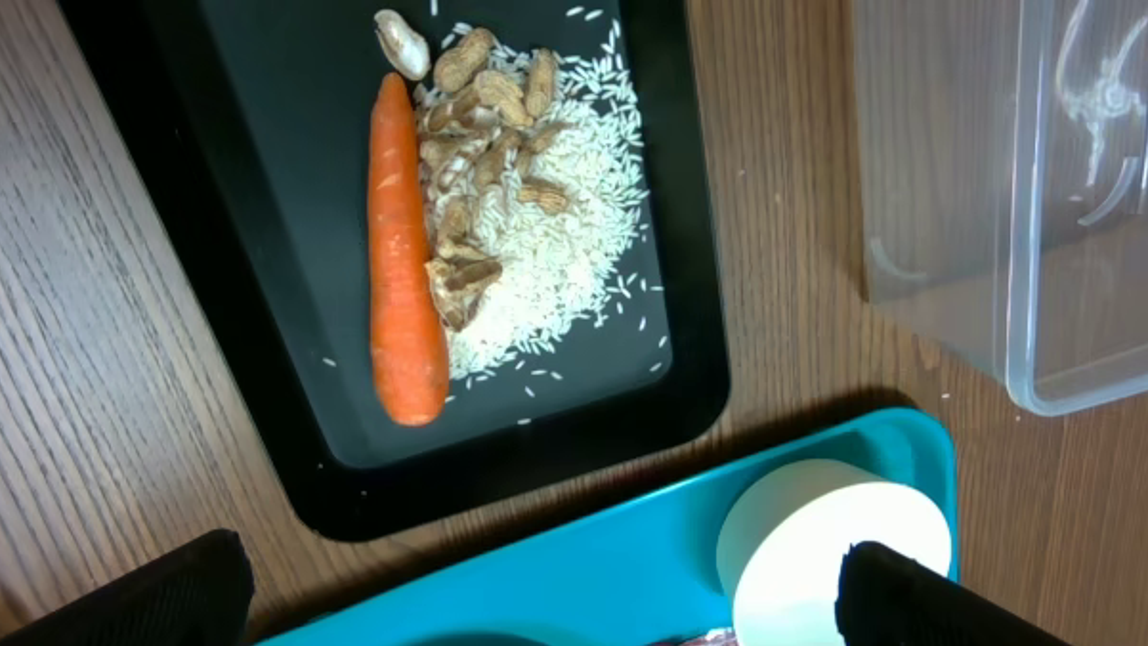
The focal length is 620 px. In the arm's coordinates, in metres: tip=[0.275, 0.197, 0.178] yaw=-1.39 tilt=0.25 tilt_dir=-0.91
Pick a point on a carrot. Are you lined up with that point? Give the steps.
Carrot: at (405, 327)
Where the gripper would land: (455, 297)
Offset right in the image: about -0.020 m
Offset up in the image: about -0.012 m
Image right, in the arm's axes = (cos(yaw), sin(yaw)) = (cos(-1.39), sin(-1.39)) = (0.180, -0.984)
Image up, in the arm's axes = (-sin(yaw), cos(yaw)) = (0.984, 0.180)
Move = offset right * image right + offset up * image up = -0.020 * (0.180, -0.984) + (-0.012) * (0.984, 0.180) = (-0.015, 0.018) m
New position = tip + move = (0.275, 0.197) + (-0.015, 0.018) = (0.260, 0.215) m
Length of the move = sqrt((-0.015)^2 + 0.018^2) = 0.023 m
Lined up (within 0.02 m)? 0.023 >= 0.02, so no
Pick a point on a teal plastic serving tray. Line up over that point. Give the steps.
Teal plastic serving tray: at (602, 589)
Where the gripper would land: (455, 297)
Offset right in the image: about 0.074 m
Offset up in the image: about -0.177 m
Image right, in the arm's axes = (cos(yaw), sin(yaw)) = (cos(-1.39), sin(-1.39)) = (0.180, -0.984)
Image up, in the arm's axes = (-sin(yaw), cos(yaw)) = (0.984, 0.180)
Move = offset right * image right + offset up * image up = 0.074 * (0.180, -0.984) + (-0.177) * (0.984, 0.180) = (-0.161, -0.105) m
New position = tip + move = (0.275, 0.197) + (-0.161, -0.105) = (0.114, 0.092) m
Length of the move = sqrt((-0.161)^2 + (-0.105)^2) = 0.192 m
Lined up to begin with (within 0.02 m)? 0.192 >= 0.02, so no
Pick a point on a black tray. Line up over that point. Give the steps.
Black tray: at (235, 77)
Where the gripper would land: (455, 297)
Offset right in the image: about -0.075 m
Offset up in the image: about 0.080 m
Image right, in the arm's axes = (cos(yaw), sin(yaw)) = (cos(-1.39), sin(-1.39)) = (0.180, -0.984)
Image up, in the arm's axes = (-sin(yaw), cos(yaw)) = (0.984, 0.180)
Move = offset right * image right + offset up * image up = -0.075 * (0.180, -0.984) + 0.080 * (0.984, 0.180) = (0.065, 0.088) m
New position = tip + move = (0.275, 0.197) + (0.065, 0.088) = (0.340, 0.285) m
Length of the move = sqrt(0.065^2 + 0.088^2) = 0.109 m
Lined up to begin with (within 0.02 m)? 0.109 >= 0.02, so no
